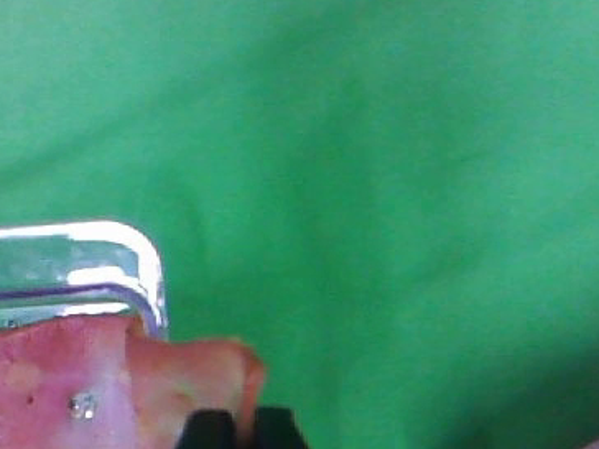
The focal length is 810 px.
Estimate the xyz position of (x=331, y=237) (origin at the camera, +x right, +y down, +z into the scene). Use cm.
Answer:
(0.8, 0.3, 19.9)

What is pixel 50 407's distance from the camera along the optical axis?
0.618 ft

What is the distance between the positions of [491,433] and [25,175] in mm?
130

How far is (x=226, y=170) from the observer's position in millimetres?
197

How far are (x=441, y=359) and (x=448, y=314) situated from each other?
1.1cm

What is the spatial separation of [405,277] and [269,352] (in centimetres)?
3.8

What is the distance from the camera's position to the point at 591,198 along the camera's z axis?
0.20 m

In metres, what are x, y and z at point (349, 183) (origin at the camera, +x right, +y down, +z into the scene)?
(0.012, -0.010, 0.200)

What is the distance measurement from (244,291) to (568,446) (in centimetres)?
8.8

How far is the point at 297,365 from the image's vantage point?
0.650ft

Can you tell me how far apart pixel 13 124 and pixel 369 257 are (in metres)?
0.09

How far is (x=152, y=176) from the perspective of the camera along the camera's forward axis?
19.5 cm

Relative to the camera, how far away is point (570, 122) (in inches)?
8.07

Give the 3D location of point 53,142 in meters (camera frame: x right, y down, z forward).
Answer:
(-0.059, -0.020, 0.193)

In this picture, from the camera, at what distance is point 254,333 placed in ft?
0.65

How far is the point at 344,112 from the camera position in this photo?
0.20m

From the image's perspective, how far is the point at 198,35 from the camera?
0.20 m

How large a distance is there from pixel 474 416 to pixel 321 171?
0.07 meters
